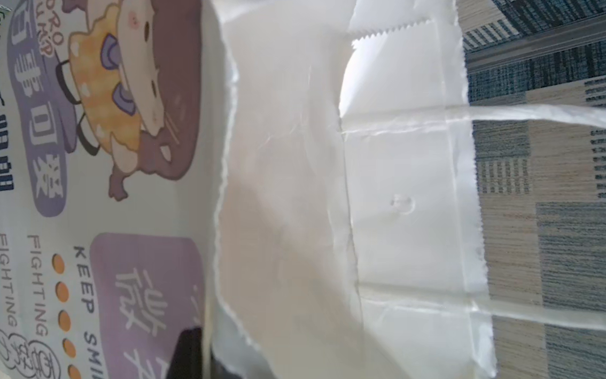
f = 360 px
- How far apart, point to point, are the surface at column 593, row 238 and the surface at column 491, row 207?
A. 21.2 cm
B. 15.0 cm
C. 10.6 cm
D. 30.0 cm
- B. 15.0 cm
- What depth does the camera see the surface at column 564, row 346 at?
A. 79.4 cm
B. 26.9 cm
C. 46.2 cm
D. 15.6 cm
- A. 79.4 cm
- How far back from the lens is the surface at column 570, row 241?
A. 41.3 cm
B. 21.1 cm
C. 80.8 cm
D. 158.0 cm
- C. 80.8 cm
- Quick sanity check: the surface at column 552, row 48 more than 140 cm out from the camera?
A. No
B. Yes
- A. No
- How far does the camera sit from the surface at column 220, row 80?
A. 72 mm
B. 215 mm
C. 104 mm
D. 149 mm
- A. 72 mm
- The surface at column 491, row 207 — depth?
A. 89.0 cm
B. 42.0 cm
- A. 89.0 cm
